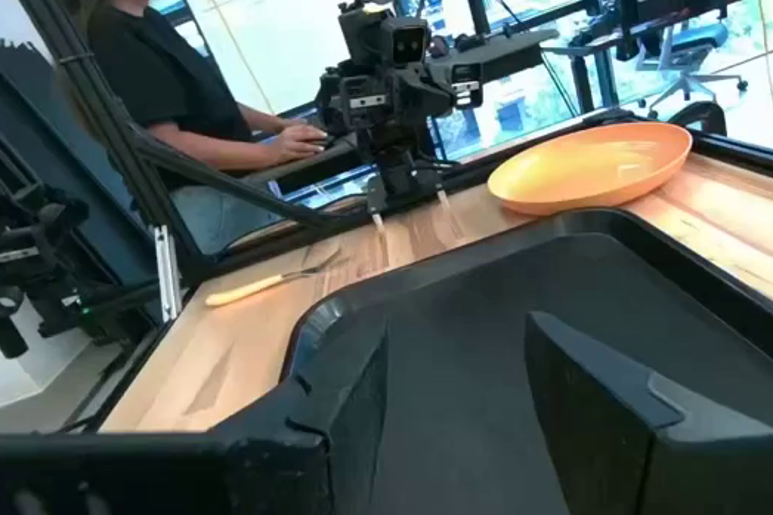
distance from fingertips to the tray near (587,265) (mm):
371
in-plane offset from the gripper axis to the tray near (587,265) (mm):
right by 149; down by 116
